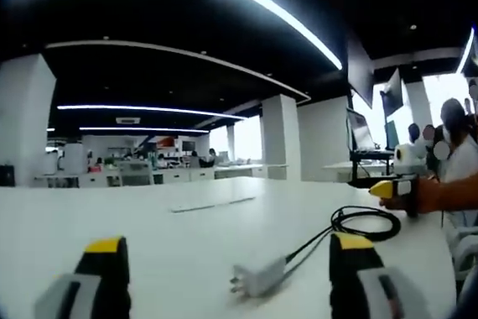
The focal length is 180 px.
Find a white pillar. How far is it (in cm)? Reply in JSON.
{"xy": [279, 111], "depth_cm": 451.9}
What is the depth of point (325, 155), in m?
4.619
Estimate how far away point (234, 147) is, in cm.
611.6
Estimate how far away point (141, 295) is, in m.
0.125
